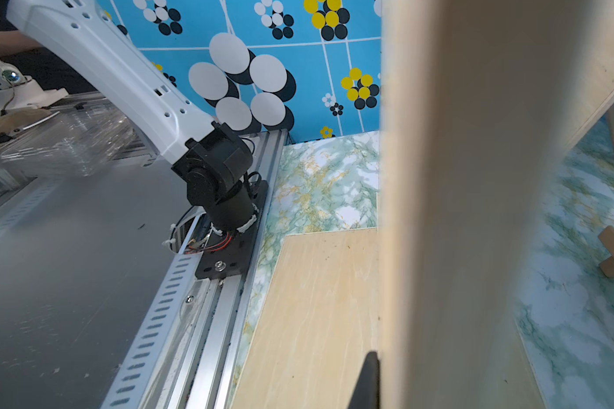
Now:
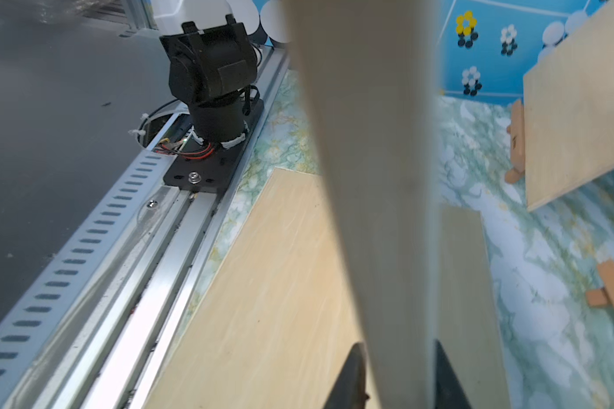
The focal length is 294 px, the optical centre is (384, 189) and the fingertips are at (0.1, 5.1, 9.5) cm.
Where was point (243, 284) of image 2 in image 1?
[275, 345]
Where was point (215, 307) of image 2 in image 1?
[254, 374]
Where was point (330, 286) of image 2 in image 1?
[350, 328]
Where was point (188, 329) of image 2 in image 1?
[235, 399]
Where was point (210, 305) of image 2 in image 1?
[250, 373]
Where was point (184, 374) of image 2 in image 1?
out of view
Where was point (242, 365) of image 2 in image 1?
out of view
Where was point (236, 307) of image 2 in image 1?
[272, 367]
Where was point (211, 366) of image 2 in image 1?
out of view
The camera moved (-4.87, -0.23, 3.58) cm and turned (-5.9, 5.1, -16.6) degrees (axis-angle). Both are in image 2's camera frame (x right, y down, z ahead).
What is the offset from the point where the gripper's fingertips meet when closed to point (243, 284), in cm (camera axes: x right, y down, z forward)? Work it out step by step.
In image 1: (275, 345)
Lens distortion: small, but non-square pixels can throw off triangulation
Depth ~ 28.7 cm
Right of the camera ~ -13.9 cm
Down from the camera ~ 8.7 cm
From the fingertips = (right, down, depth) - fingertips = (-13.9, 8.7, 28.7) - (0.1, 5.1, 9.5) = (-14.0, 3.6, 19.2) cm
Between the fingers? no
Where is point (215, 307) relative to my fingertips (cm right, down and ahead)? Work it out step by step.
In image 1: (254, 374)
Lens distortion: small, but non-square pixels can throw off triangulation
Depth ~ 26.7 cm
Right of the camera ~ -15.5 cm
Down from the camera ~ 10.0 cm
From the fingertips = (right, down, depth) - fingertips = (-15.5, 10.0, 26.7) - (0.1, 5.1, 9.5) = (-15.6, 4.9, 17.2) cm
Between the fingers? no
